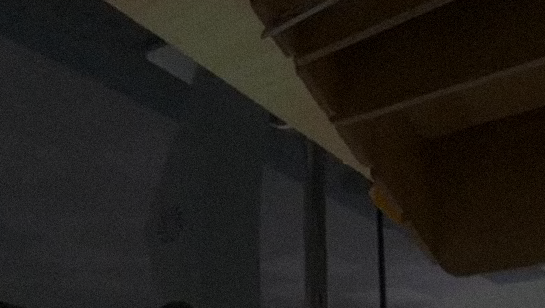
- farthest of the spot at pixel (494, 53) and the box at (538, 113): box at (538, 113)
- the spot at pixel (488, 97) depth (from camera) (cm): 23.5
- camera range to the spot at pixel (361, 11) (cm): 17.6
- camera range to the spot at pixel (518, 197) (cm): 22.8
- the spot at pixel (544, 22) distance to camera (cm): 16.8
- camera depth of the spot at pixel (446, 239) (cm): 23.8
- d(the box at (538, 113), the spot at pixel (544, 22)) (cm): 7.6
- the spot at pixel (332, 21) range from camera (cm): 18.1
